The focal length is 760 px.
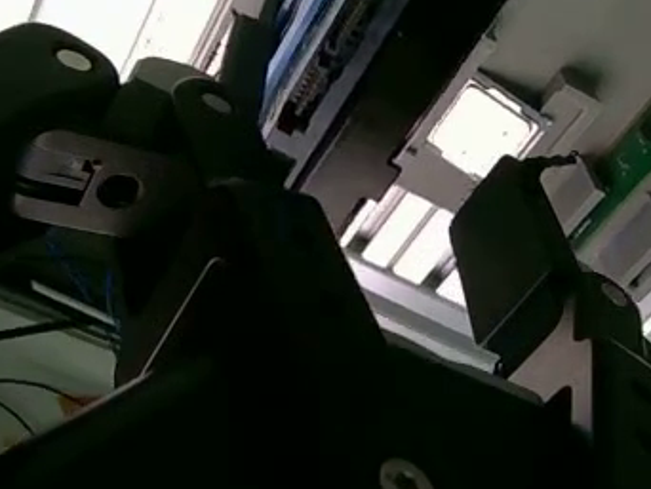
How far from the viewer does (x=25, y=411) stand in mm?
1452

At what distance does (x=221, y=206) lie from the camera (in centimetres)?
9.3

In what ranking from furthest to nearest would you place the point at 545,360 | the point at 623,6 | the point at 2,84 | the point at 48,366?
the point at 48,366
the point at 623,6
the point at 545,360
the point at 2,84

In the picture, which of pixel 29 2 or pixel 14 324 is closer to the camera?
pixel 29 2

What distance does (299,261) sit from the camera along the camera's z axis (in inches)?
3.36

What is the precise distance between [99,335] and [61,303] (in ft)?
0.446

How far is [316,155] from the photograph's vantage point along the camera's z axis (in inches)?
5.27

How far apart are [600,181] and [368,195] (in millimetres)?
179

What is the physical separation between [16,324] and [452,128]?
1.115 metres

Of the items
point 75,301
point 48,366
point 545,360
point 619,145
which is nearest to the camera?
point 545,360

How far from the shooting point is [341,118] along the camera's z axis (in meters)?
0.129

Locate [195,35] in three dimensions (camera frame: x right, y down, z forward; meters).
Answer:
(-0.049, -0.079, 0.279)

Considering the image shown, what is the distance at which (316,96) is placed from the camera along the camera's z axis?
0.422ft

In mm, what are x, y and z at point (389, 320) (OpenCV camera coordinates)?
(30, 35, 359)

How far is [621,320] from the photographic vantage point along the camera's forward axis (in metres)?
0.116

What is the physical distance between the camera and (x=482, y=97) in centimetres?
27.4

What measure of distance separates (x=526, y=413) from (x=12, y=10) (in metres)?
0.257

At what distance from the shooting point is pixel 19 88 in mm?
93

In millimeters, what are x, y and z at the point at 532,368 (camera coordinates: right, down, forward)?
(31, 19, 117)

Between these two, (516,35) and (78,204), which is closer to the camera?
(78,204)

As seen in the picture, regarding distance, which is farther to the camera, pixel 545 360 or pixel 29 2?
pixel 29 2

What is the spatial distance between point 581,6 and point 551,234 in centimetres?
15.8

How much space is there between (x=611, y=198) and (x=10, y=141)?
0.239 meters
